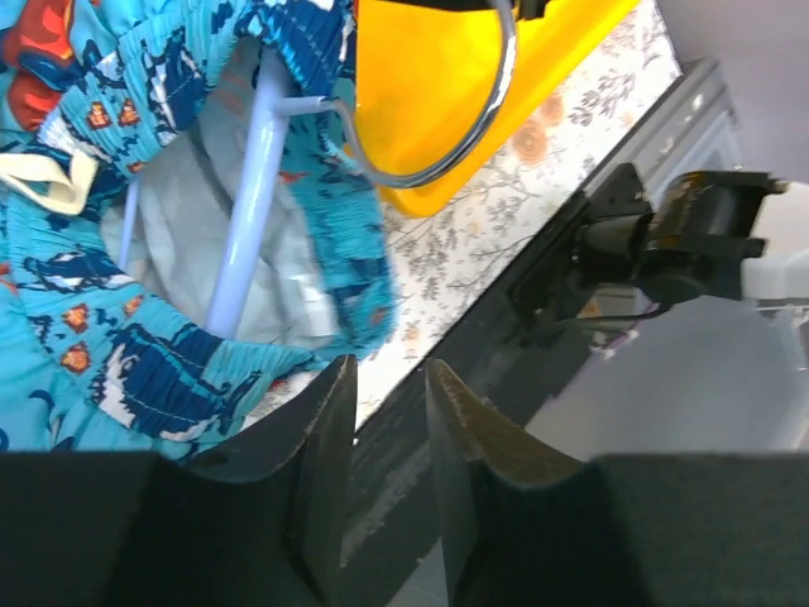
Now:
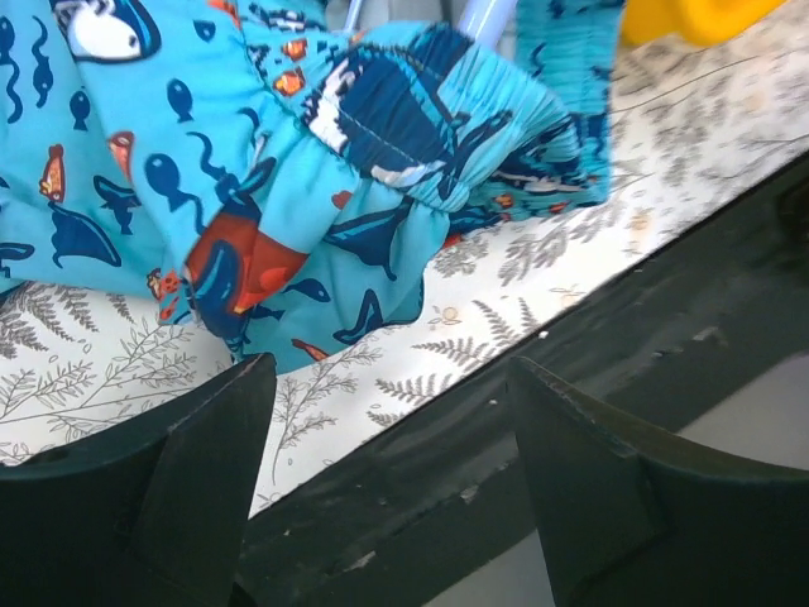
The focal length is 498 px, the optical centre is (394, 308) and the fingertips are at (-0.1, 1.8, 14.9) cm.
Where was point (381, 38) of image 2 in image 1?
[149, 324]
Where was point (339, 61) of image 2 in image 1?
[117, 343]
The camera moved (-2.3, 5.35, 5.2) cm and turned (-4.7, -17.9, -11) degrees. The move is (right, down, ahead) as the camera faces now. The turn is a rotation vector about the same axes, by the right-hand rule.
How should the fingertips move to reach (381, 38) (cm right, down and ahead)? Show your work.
Same point in image 1: (149, 324)
Lens distortion: small
With the camera's turn undone = (149, 324) rotated by (4.7, 17.9, 11) degrees = (325, 255)
Disparity in y = 255 - 38 = 217 px
Pixels from centre = 255 - 308 = -53 px
Depth = (focal length * move down - pixels from centre * move ahead) / disparity = (498 * 5.35 - (-53) * 5.2) / 217 = (2664.3 - (-275.6)) / 217 = 2939.9 / 217 = 13.5 cm
Right of the camera = (x - centre x) * depth / focal length = (381 - 394) * 13.5 / 498 = -0.4 cm
Down from the camera = (y - centre y) * depth / focal length = (38 - 308) * 13.5 / 498 = -7.3 cm
Offset = (right, down, depth) - fingertips = (-0.4, -7.3, 13.5) - (-0.1, 1.8, 14.9) = (-0.3, -9.1, -1.4) cm
Would the fingertips close on that exact spot? no
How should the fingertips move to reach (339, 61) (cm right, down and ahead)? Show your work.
Same point in image 1: (117, 343)
Lens distortion: small
With the camera's turn undone = (117, 343) rotated by (4.7, 17.9, 11) degrees = (297, 267)
Disparity in y = 267 - 61 = 206 px
Pixels from centre = 267 - 308 = -41 px
Depth = (focal length * move down - pixels from centre * move ahead) / disparity = (498 * 5.35 - (-41) * 5.2) / 206 = (2664.3 - (-213.2)) / 206 = 2877.5 / 206 = 14.0 cm
Right of the camera = (x - centre x) * depth / focal length = (339 - 394) * 14.0 / 498 = -1.5 cm
Down from the camera = (y - centre y) * depth / focal length = (61 - 308) * 14.0 / 498 = -6.9 cm
Offset = (right, down, depth) - fingertips = (-1.5, -6.9, 14.0) - (-0.1, 1.8, 14.9) = (-1.4, -8.7, -0.9) cm
Would the fingertips close on that exact spot? no
